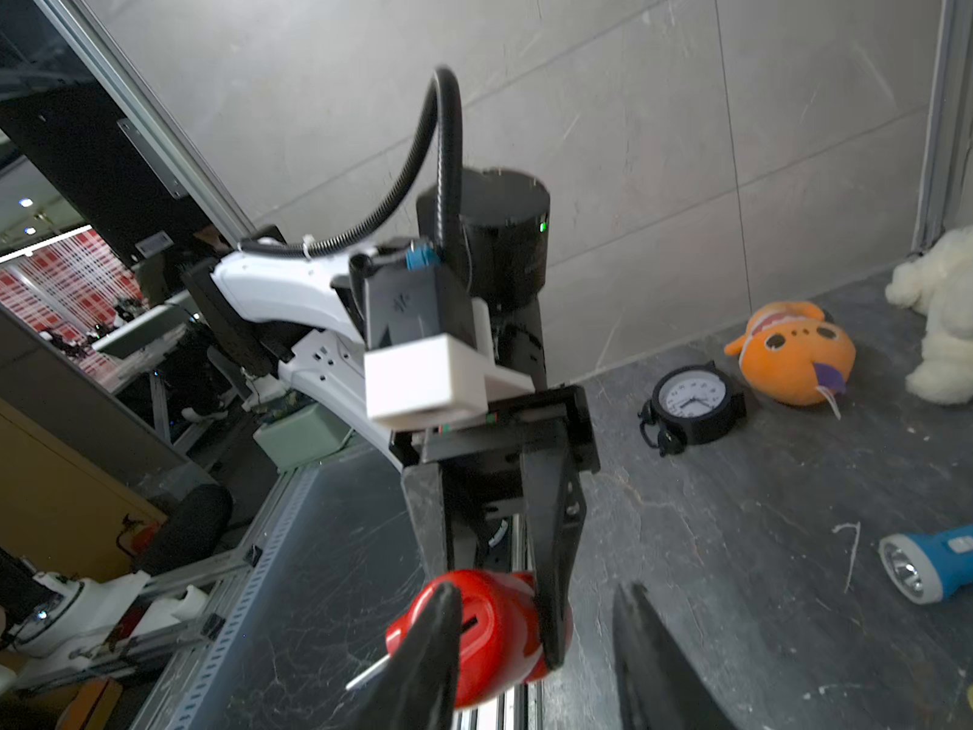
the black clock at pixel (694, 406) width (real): 5.5 inches.
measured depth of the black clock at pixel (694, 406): 21.1 inches.
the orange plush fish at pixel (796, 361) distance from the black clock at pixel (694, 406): 5.0 inches.
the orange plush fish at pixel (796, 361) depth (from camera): 18.1 inches.
